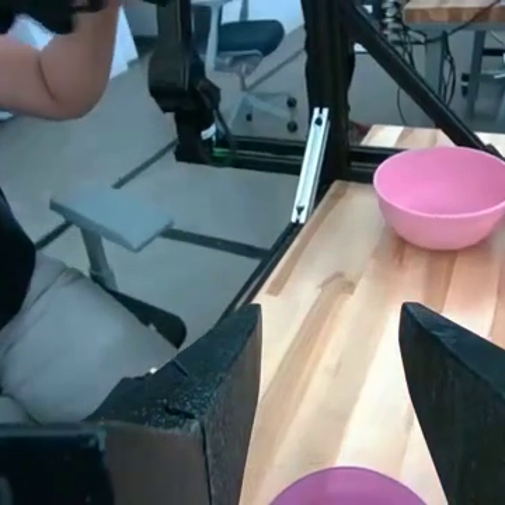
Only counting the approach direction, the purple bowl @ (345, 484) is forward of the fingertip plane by 5.1 inches.
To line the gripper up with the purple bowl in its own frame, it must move 7.6 inches down.
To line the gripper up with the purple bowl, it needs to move 0.9 inches right.
